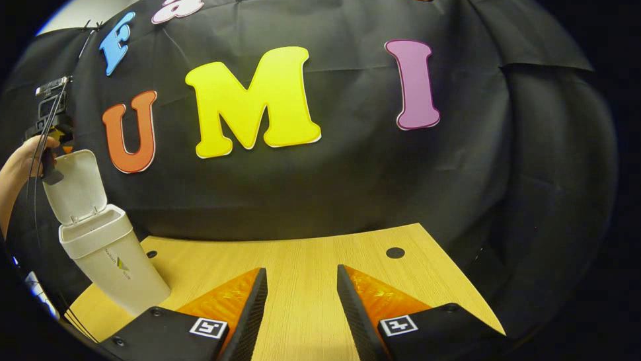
Of pixel 328,223 and pixel 269,149, which sits deeper in the scene?
A. pixel 269,149
B. pixel 328,223
B
Would you say pixel 457,273 lies more than 20 centimetres from where the camera is?
A. No
B. Yes
B
Which is closer: pixel 396,268, pixel 301,229?
A. pixel 301,229
B. pixel 396,268
B
Which is the more distant of pixel 341,227 and pixel 246,38?
A. pixel 341,227
B. pixel 246,38
A
need distance pixel 246,38 to pixel 301,229
A. 35.2 centimetres
B. 70.6 centimetres
B
